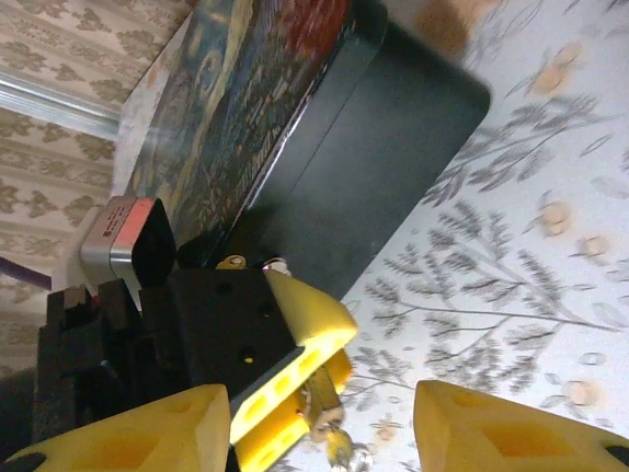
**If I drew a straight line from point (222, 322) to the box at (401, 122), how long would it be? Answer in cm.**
10.1 cm

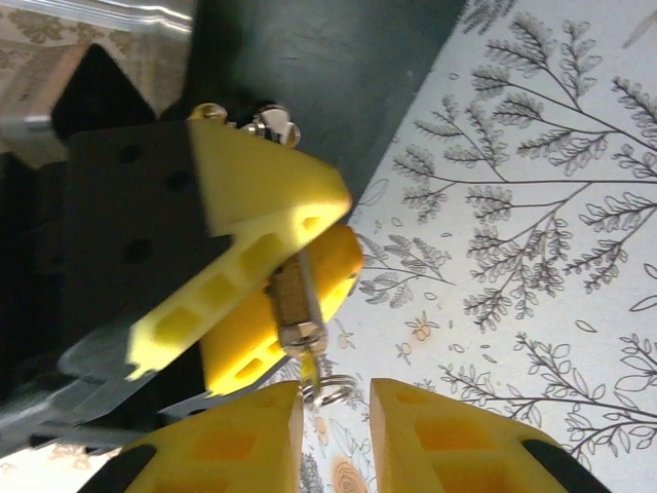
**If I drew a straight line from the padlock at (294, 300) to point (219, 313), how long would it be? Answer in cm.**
1.8 cm

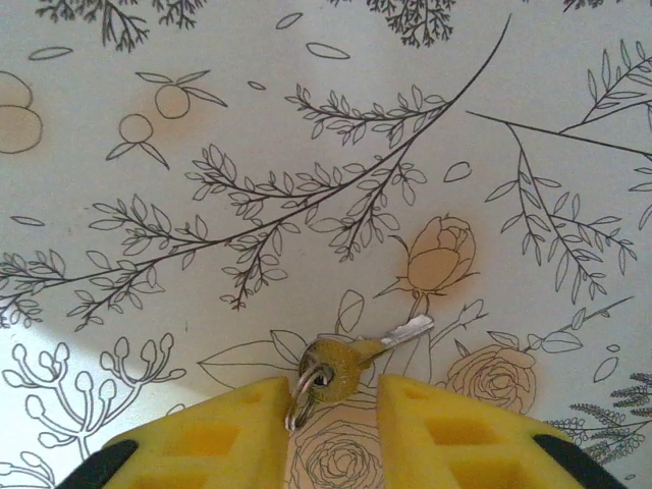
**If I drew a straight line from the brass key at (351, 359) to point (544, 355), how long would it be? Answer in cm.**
5.3 cm

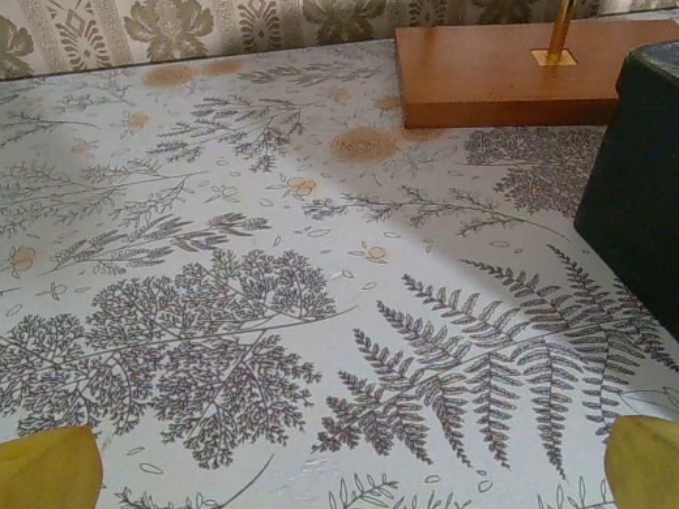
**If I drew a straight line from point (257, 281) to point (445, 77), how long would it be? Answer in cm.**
19.4 cm

